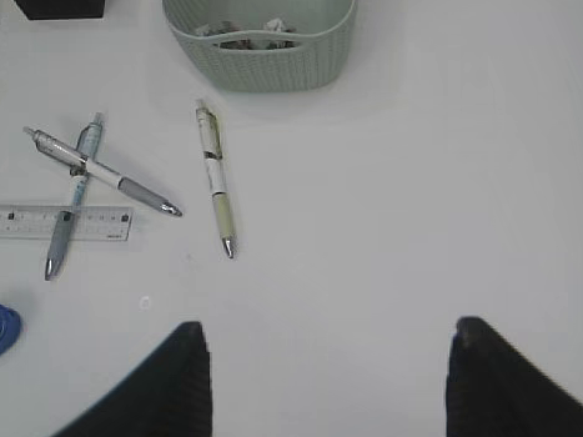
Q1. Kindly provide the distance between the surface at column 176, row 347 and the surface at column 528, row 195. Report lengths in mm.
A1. The surface at column 176, row 347 and the surface at column 528, row 195 are 432 mm apart.

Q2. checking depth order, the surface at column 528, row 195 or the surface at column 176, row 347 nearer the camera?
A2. Out of the surface at column 528, row 195 and the surface at column 176, row 347, closest to the camera is the surface at column 176, row 347.

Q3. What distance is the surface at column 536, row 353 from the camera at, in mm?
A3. The camera's distance to the surface at column 536, row 353 comes out to 439 mm.

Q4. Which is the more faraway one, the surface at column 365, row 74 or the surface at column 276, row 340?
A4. Looking at the surface at column 365, row 74 and the surface at column 276, row 340, the one further back is the surface at column 365, row 74.

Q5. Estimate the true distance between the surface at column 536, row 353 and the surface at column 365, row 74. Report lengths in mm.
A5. A straight line from the surface at column 536, row 353 to the surface at column 365, row 74 would be 272 mm long.

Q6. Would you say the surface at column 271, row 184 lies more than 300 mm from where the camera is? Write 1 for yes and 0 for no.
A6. 1

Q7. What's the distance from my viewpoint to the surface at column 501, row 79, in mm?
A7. The range from the camera to the surface at column 501, row 79 is 522 mm.

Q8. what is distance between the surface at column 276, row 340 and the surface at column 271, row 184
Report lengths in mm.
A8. The Euclidean distance from the surface at column 276, row 340 to the surface at column 271, row 184 measures 129 mm.

